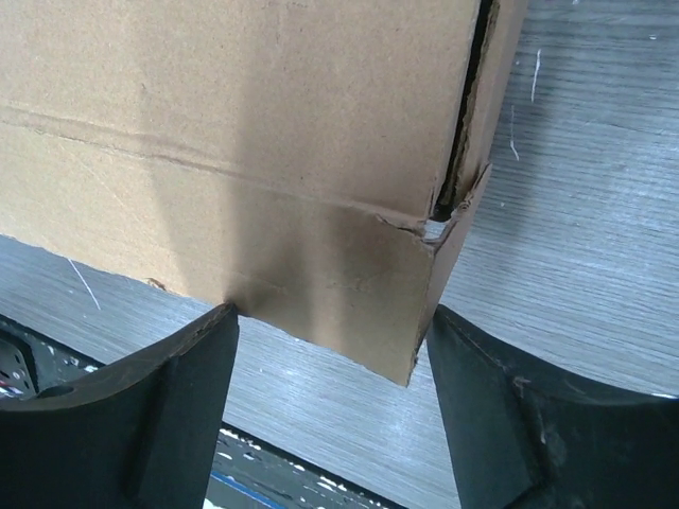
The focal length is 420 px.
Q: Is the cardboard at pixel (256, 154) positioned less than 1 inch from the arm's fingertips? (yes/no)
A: No
